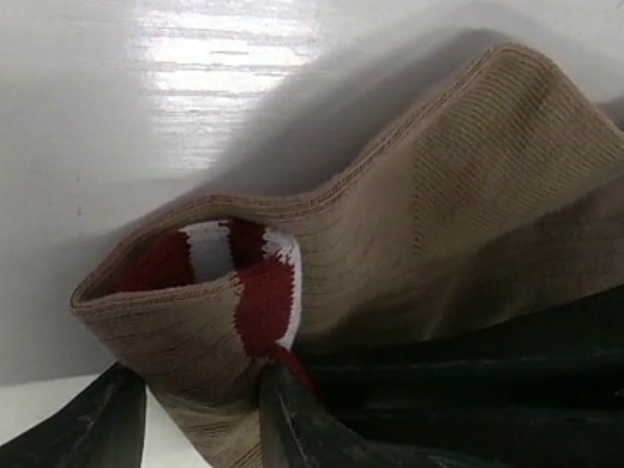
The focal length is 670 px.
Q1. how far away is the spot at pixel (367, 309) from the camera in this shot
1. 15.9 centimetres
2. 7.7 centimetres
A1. 1

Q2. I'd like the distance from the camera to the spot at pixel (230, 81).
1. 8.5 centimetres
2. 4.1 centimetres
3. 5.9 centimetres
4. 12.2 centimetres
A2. 4

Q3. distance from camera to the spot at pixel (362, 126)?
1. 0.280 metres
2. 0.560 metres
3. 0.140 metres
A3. 3

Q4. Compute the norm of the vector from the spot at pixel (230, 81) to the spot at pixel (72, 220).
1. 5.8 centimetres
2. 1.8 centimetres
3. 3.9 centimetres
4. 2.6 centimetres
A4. 3

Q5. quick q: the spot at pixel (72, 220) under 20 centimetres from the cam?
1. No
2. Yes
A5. 2

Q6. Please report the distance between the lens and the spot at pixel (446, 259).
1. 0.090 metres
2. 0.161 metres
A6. 2

